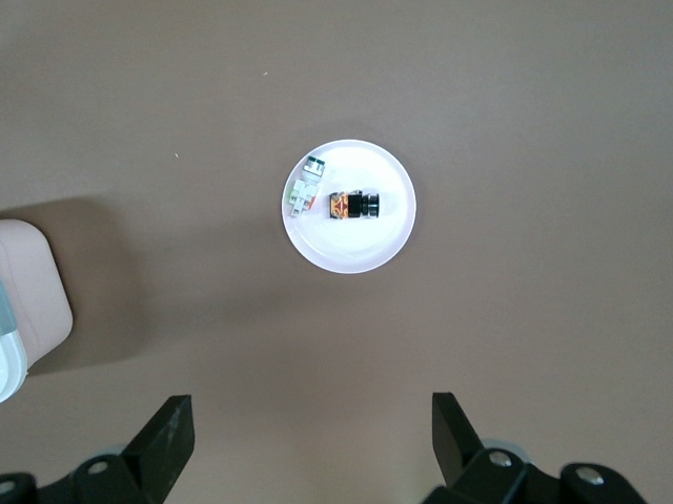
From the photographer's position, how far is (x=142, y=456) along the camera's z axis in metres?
0.11

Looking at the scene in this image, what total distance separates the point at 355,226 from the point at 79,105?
16.48 inches

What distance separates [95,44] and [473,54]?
505 mm

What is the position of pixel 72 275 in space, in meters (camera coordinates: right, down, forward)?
(-0.402, 0.033, 0.608)

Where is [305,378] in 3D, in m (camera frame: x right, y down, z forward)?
(-0.052, 0.194, 0.632)

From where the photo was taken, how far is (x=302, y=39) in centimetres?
53.4

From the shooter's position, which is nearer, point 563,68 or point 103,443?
point 563,68

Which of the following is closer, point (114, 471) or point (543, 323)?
point (114, 471)

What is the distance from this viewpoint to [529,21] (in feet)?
1.71

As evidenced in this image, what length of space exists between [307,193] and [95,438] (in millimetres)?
541

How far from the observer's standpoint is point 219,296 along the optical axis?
0.61 metres

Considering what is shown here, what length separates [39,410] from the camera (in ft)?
2.15

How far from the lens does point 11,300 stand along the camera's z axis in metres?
0.48

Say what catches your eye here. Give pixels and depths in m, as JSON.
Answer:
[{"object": "pink plate", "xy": [350, 245], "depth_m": 0.585}]

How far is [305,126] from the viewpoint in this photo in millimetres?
556

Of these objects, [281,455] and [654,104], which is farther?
[281,455]

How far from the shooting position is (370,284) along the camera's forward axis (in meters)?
0.60

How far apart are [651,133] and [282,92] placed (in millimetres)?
502
